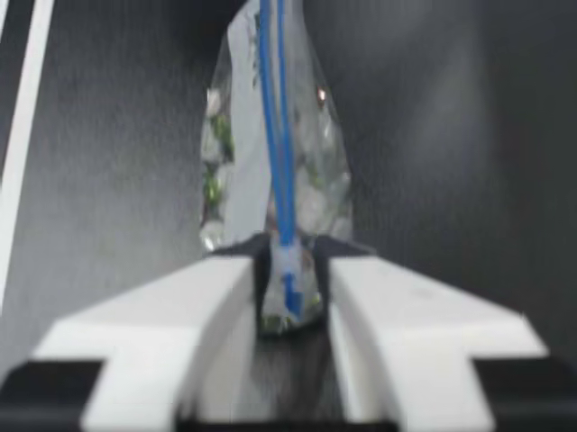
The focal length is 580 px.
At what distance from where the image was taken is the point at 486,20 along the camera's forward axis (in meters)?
0.402

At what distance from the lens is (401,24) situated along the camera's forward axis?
1.290 ft

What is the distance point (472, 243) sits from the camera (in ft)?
1.118

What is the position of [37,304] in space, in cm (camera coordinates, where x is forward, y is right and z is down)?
(30.6, -13.2, 4.3)

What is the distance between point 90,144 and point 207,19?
4.57 inches

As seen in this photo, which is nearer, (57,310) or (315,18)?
(57,310)

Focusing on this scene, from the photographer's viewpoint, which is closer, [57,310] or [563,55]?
[57,310]

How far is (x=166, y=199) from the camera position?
33.4 centimetres

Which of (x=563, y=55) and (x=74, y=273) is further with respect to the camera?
(x=563, y=55)

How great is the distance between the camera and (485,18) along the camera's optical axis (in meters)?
0.402

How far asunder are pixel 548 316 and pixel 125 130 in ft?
0.890

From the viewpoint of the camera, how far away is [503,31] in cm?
39.9

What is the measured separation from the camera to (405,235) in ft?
1.112

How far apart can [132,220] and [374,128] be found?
15.9 cm

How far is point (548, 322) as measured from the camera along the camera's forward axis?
1.073 ft

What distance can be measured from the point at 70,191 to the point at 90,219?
0.071 feet

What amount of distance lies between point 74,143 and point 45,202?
0.133 feet

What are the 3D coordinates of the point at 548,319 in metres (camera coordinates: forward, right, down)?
(0.328, 0.150, 0.054)

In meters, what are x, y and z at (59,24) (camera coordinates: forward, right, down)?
(0.370, -0.146, -0.129)

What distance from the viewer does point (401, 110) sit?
1.214 feet

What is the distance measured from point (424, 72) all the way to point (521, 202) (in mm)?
107
